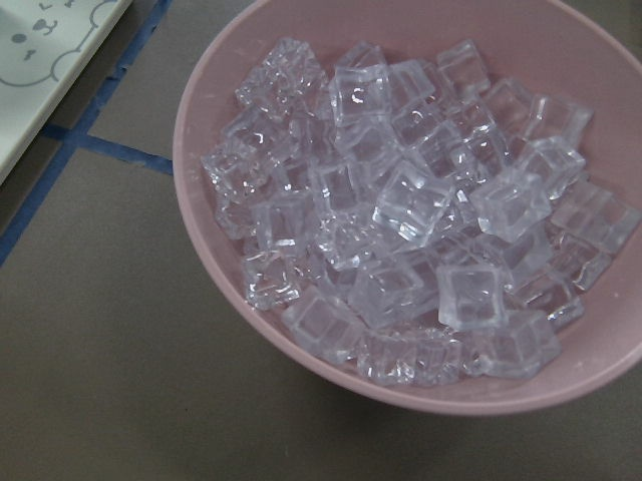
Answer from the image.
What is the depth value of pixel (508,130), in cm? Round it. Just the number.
24
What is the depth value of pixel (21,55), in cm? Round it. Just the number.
30
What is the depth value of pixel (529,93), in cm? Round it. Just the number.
24
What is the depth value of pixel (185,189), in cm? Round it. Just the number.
16
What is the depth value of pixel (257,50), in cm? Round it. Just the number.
21
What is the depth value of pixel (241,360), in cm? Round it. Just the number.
23
